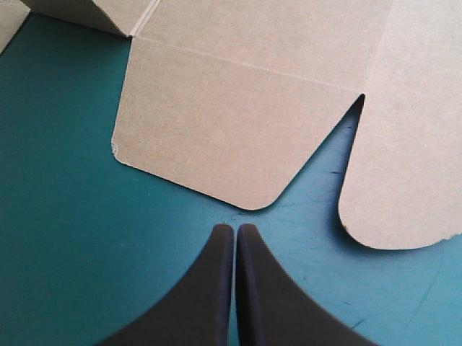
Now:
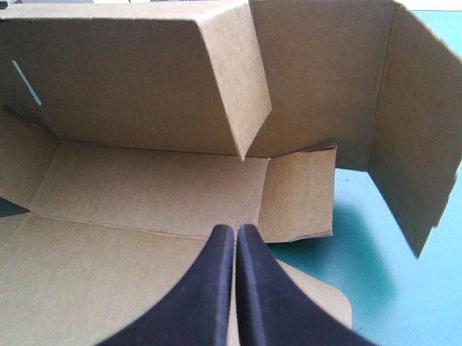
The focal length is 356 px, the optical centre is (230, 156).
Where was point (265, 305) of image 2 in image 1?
on the gripper
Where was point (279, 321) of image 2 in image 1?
on the gripper
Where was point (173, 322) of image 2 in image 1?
on the gripper
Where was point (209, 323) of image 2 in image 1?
on the gripper
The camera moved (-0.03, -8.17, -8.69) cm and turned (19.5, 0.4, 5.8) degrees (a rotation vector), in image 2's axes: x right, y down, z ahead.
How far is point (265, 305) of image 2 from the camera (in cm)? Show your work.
Same point in image 1: it moves with the camera, so can't triangulate
Depth by eye ≈ 7.3 cm
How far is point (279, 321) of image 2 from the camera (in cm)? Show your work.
Same point in image 1: it moves with the camera, so can't triangulate
Depth by eye ≈ 6.7 cm
